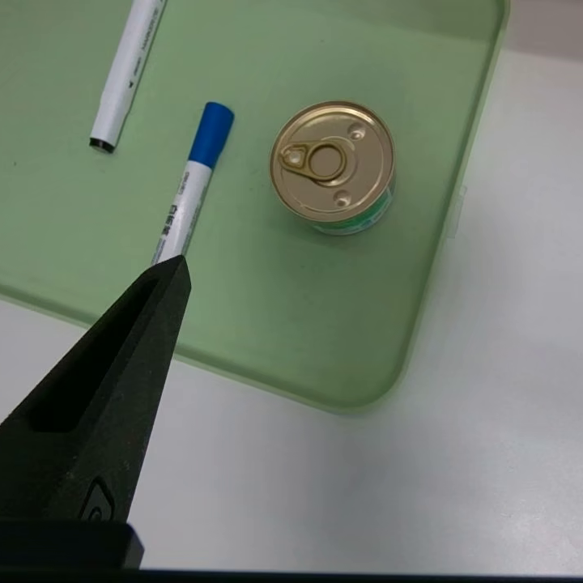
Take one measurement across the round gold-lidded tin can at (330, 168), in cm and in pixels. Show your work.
Real span ≈ 6.5 cm
Opposite edges: (270, 168), (393, 168)
Span in pixels = 393 − 270 = 123 px
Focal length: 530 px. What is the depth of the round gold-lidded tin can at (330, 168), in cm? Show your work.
Distance from the camera = focal length × real span / span in pixels = 530 × 6.5 / 123 = 28.0 cm
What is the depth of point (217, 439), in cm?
30.0
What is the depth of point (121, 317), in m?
0.098
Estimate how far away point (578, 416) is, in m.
0.268
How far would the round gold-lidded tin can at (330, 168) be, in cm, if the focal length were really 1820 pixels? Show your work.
Distance from the camera = focal length × real span / span in pixels = 1820 × 6.5 / 123 = 96.2 cm
